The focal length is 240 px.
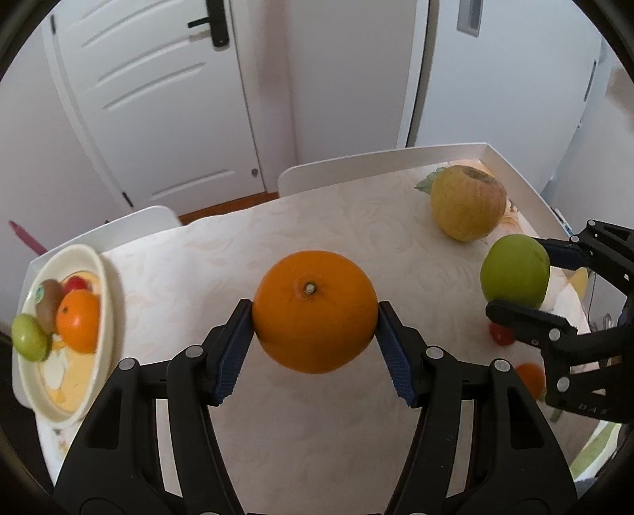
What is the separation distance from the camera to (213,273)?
0.611 ft

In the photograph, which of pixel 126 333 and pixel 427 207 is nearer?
pixel 126 333

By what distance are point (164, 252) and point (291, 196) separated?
134 millimetres

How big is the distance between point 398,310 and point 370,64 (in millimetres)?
346

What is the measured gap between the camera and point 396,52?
0.738 feet

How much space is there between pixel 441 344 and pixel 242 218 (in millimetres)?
197

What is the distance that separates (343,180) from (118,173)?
1.198 metres

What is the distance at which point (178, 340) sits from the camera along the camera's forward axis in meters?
0.153

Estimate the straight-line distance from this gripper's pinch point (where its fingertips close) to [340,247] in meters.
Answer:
0.077

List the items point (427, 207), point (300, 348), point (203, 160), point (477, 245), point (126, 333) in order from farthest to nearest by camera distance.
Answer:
point (203, 160), point (427, 207), point (477, 245), point (126, 333), point (300, 348)

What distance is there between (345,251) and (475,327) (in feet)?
0.409

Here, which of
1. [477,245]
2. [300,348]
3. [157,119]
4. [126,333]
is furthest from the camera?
[157,119]

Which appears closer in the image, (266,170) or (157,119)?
(157,119)

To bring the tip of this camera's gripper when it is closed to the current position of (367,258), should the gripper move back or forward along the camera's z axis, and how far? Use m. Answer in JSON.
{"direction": "forward", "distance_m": 0.062}

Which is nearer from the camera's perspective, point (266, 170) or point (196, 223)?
point (196, 223)

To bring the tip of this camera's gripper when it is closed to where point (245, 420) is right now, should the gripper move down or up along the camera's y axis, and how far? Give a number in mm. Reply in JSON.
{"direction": "down", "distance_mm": 80}

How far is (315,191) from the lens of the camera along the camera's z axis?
0.230m

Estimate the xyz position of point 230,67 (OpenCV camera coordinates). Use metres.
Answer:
(-0.329, -0.677, 0.721)

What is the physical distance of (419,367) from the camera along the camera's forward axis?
69 millimetres

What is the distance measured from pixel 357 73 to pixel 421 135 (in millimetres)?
162

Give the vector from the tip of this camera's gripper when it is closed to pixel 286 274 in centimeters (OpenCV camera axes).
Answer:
(-1.2, -2.1, -2.6)

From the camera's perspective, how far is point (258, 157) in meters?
1.119

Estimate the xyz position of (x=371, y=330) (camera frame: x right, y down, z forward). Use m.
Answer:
(0.024, 0.039, 0.101)

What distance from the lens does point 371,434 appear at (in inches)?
4.52

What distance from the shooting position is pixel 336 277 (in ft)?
0.339

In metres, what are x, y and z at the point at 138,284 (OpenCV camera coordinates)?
(-0.163, 0.039, 0.179)

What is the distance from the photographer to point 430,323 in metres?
0.157
